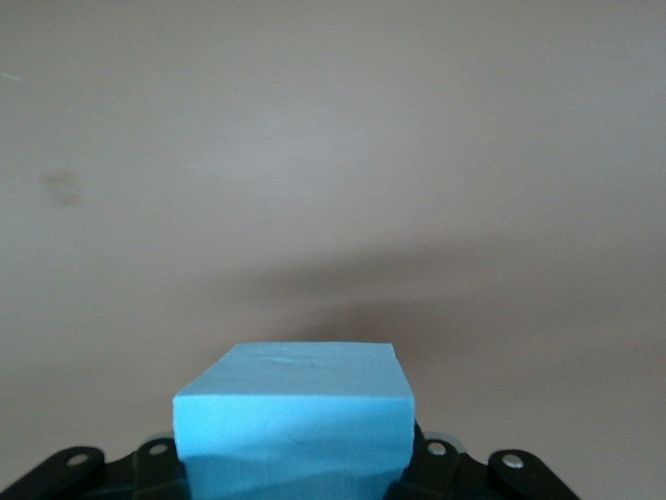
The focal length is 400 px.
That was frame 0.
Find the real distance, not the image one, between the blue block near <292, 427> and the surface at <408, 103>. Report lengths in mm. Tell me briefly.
~285 millimeters
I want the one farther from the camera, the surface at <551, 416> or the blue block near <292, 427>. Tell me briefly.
My answer is the surface at <551, 416>.
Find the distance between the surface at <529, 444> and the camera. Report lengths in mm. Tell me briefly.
About 371 millimeters from the camera.
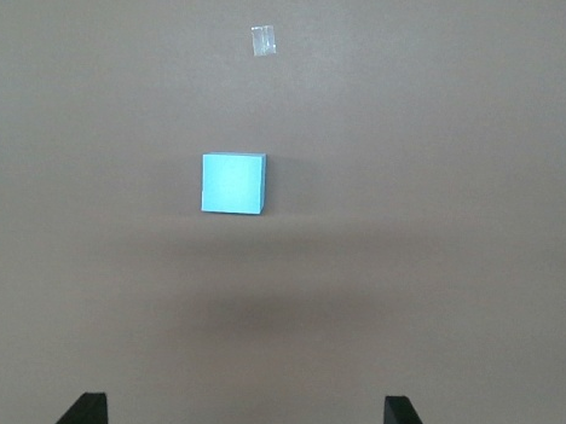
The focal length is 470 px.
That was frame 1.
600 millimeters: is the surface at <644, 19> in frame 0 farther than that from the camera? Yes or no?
no
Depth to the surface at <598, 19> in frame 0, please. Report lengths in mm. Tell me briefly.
Looks like 325 millimeters.
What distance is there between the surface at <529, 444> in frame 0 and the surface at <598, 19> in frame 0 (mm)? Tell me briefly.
Best guess: 371 millimeters.
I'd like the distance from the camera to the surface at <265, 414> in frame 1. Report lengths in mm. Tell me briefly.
About 588 millimeters.
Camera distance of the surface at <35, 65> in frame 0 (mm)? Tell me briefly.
Estimated at 313 millimeters.
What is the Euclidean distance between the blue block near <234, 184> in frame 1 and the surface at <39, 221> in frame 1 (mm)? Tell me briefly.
Approximately 247 millimeters.
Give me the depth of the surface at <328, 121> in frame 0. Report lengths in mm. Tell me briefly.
327 millimeters.
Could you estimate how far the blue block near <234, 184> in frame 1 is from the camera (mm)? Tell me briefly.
It's roughly 492 millimeters from the lens.
